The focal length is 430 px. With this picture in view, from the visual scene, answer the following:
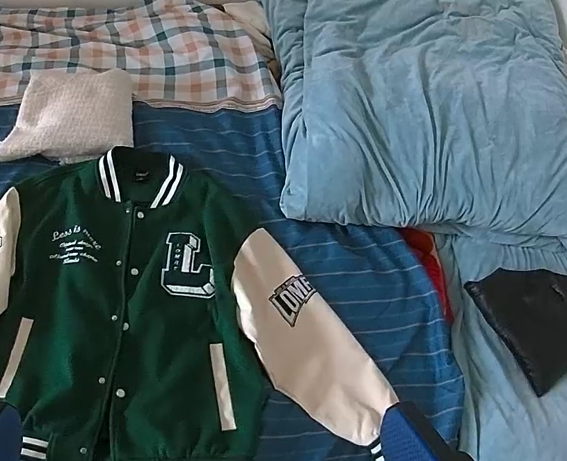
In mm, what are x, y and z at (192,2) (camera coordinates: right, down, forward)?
(-303, -882, 1436)

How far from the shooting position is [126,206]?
3.259 feet

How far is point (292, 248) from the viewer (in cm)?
102.9

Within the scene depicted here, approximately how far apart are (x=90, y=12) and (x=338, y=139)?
115.6cm

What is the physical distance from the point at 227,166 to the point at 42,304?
0.591m

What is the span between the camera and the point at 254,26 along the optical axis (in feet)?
4.677

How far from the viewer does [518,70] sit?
1114 mm

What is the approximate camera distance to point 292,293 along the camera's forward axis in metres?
0.960

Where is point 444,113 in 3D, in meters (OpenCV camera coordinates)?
(0.450, -0.321, 1.077)

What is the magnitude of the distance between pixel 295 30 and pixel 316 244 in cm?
77.3

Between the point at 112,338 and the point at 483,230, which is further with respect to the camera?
the point at 483,230

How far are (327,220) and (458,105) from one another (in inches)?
20.02

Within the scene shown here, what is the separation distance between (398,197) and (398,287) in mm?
221

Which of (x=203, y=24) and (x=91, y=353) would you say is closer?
(x=91, y=353)

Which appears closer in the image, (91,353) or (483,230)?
(91,353)

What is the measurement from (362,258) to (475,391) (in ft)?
1.436

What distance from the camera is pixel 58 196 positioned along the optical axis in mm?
952

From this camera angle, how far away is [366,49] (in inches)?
48.89

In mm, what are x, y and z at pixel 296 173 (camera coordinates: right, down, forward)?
(36, -145, 1070)

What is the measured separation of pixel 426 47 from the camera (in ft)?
3.943

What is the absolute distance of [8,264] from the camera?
2.624 ft
